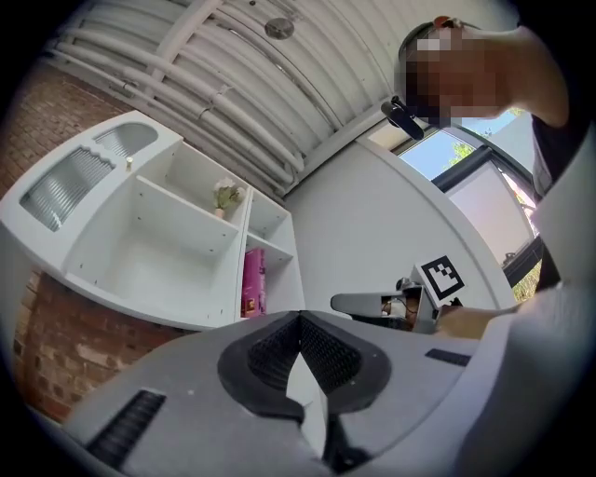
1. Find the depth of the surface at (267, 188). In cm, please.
164 centimetres
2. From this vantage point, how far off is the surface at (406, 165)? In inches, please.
32 inches
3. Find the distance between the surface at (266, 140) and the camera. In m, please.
1.07 metres
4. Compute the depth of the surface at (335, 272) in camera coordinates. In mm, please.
897 millimetres
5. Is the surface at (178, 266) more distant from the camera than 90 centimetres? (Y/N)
N
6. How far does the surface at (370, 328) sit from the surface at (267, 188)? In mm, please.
1750 millimetres
